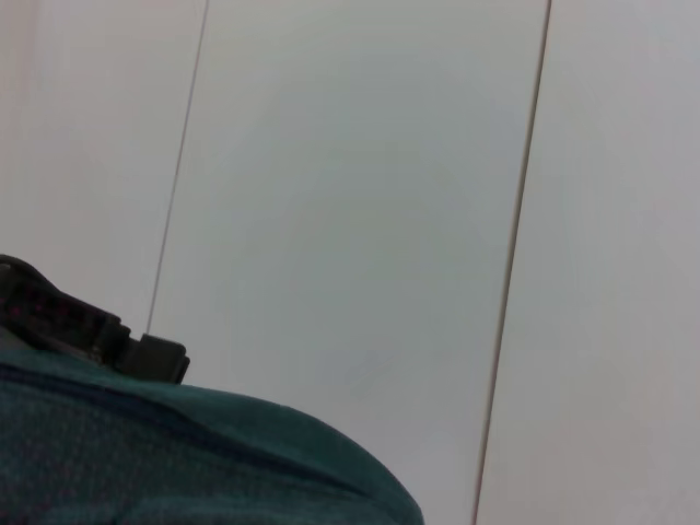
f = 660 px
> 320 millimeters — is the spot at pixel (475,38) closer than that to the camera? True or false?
false
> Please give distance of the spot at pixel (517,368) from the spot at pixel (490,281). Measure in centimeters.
5.7
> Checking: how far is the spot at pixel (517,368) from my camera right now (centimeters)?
40.8
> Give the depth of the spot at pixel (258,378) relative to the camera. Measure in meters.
0.526
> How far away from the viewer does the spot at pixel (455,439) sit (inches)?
16.8
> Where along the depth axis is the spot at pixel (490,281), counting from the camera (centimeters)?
42.3
